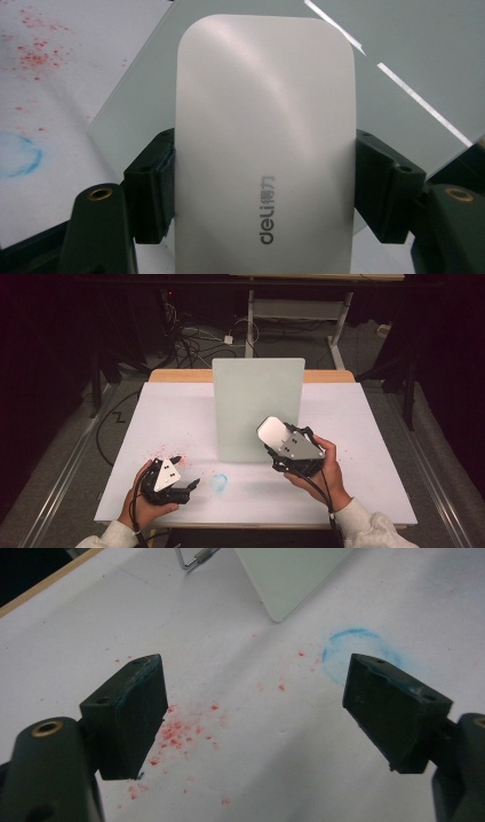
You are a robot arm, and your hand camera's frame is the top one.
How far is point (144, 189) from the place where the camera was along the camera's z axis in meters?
0.07

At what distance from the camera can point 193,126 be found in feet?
0.28

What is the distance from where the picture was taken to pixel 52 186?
0.20 metres

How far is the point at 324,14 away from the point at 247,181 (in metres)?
0.14

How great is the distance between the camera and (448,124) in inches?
5.92

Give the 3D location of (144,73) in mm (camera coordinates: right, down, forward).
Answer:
(-83, -54, 212)

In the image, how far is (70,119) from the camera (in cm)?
24.1

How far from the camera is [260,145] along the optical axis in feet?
0.28

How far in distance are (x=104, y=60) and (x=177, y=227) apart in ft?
1.02

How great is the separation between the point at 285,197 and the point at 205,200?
0.090ft

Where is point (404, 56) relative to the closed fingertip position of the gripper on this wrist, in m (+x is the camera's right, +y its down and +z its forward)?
(0.094, -0.058, 0.044)

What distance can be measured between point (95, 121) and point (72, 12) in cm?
22.7

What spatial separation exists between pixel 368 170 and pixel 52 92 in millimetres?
296

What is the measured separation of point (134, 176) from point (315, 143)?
0.06 metres

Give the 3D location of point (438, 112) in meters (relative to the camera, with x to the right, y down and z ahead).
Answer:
(0.121, -0.015, 0.152)

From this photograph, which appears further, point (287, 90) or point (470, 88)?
point (470, 88)

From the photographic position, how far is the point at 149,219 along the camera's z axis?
71mm

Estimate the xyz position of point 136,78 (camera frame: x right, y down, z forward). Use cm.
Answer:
(-9.2, -5.1, 21.6)

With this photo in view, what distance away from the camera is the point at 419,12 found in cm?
15.3

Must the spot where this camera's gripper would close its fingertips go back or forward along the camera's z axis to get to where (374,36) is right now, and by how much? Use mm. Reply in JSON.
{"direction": "forward", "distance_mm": 49}

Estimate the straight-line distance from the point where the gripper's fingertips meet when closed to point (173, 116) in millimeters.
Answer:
112

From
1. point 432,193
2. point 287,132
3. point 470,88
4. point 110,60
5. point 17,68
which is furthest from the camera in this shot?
point 110,60

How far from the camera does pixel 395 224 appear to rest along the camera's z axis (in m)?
0.07

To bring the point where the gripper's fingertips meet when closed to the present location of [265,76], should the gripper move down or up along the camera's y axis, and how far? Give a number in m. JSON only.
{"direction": "up", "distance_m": 0.028}

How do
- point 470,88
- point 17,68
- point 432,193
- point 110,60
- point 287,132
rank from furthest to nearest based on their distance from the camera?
point 110,60, point 17,68, point 470,88, point 287,132, point 432,193

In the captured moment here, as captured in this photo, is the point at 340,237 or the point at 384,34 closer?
the point at 340,237
